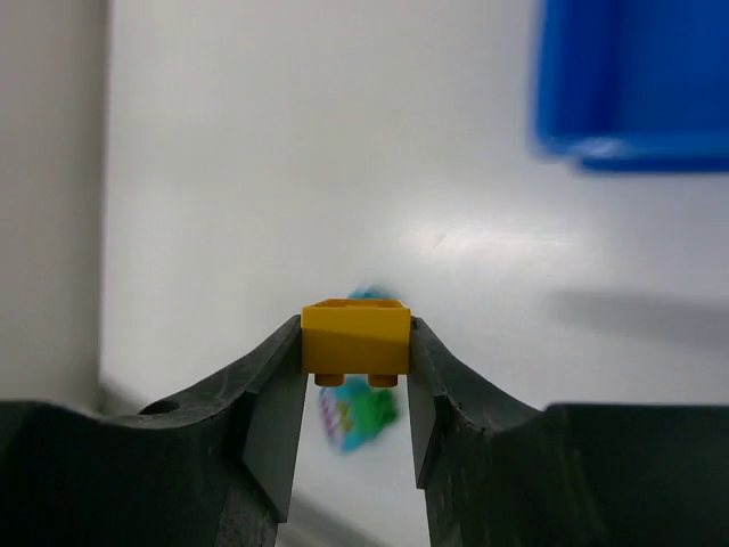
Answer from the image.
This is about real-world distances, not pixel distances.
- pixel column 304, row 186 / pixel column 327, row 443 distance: 25 cm
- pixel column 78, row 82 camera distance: 74 cm
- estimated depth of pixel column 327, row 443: 43 cm
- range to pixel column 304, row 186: 44 cm
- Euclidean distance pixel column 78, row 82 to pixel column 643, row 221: 86 cm
